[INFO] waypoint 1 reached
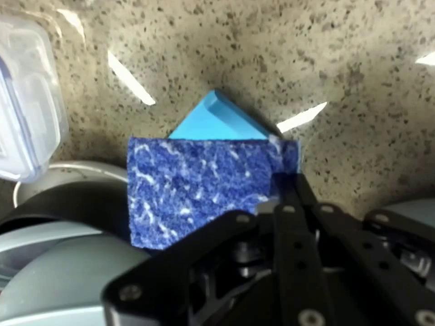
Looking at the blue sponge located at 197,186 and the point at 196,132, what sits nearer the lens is the blue sponge located at 197,186.
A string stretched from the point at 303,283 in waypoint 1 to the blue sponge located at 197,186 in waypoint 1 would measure 97 millimetres.
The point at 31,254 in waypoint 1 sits 265 millimetres from the camera.
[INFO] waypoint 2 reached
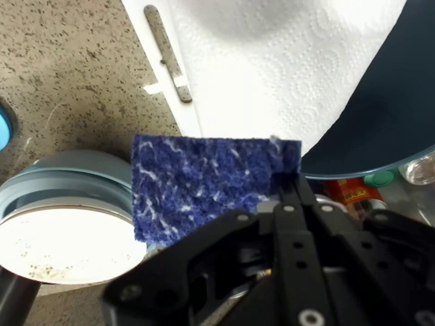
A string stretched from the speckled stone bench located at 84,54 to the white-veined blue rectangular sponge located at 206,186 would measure 311 millimetres.
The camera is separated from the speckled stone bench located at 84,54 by 402 millimetres.
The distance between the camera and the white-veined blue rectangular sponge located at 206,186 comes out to 171 millimetres.
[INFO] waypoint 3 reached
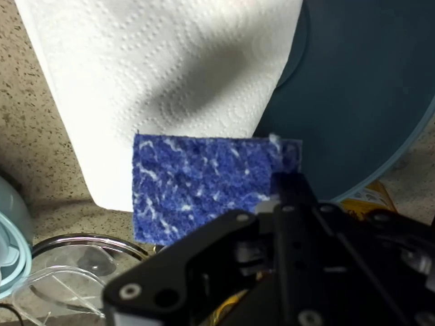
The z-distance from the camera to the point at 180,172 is 169 millimetres.
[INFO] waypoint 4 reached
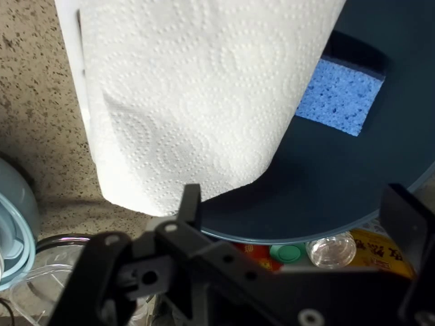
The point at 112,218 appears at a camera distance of 495 millimetres.
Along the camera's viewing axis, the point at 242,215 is 344 millimetres out.
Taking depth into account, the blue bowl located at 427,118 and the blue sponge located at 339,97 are 78 millimetres apart.
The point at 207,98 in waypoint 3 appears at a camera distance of 232 millimetres.
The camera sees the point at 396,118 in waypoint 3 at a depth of 298 millimetres.
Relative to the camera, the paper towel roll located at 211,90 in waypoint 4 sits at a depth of 215 millimetres.
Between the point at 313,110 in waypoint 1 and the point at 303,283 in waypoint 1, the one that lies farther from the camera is the point at 313,110 in waypoint 1.
